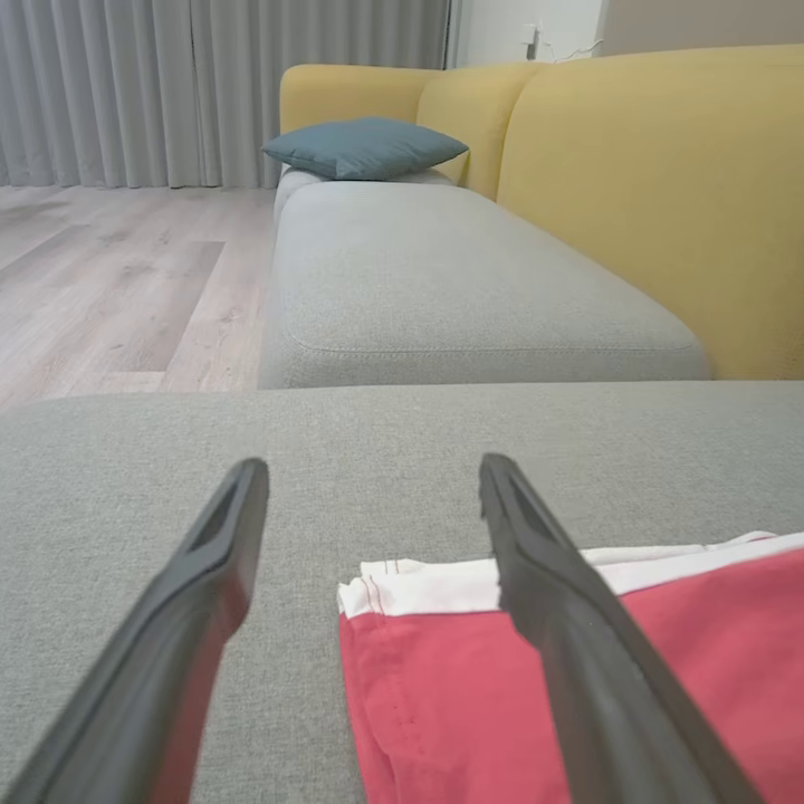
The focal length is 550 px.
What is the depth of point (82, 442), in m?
0.376
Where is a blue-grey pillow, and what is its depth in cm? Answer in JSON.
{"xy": [367, 149], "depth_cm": 156.8}
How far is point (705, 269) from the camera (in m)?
0.737
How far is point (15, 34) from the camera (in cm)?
292.1
